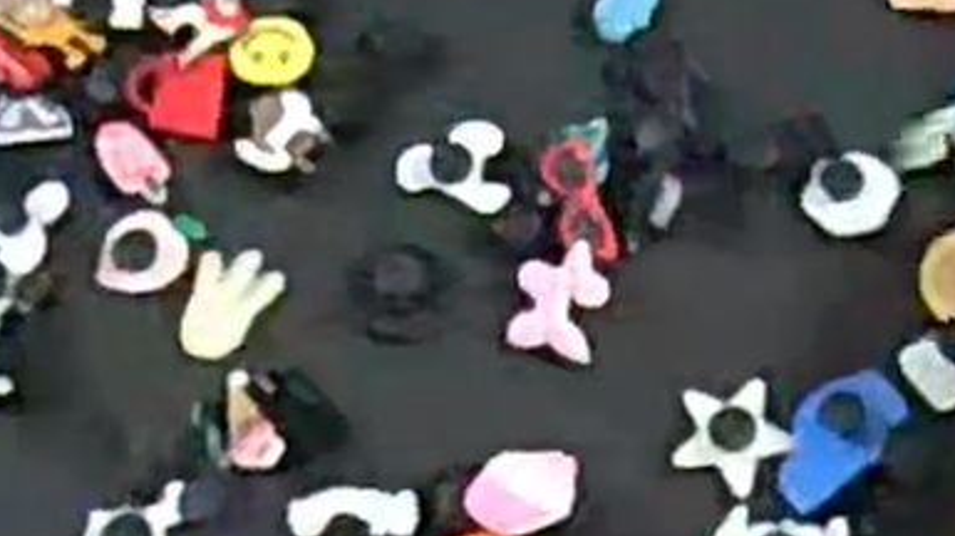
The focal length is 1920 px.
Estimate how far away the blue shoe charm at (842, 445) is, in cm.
45.9
